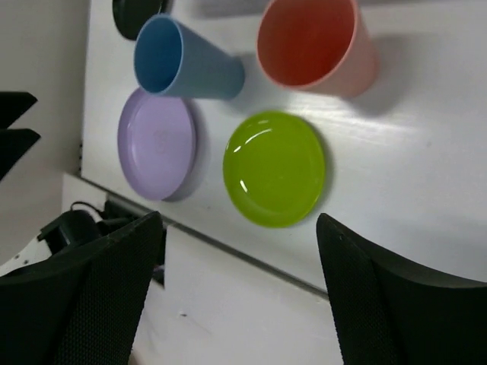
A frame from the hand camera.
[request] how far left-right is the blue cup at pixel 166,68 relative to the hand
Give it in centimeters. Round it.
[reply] left 11 cm
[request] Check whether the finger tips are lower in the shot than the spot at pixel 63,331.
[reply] no
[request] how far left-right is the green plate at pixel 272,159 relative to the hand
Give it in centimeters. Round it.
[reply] right 3 cm
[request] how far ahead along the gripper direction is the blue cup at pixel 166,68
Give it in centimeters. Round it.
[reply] roughly 28 cm
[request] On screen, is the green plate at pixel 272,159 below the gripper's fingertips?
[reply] no
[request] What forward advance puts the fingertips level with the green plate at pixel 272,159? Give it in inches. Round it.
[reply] roughly 8 in
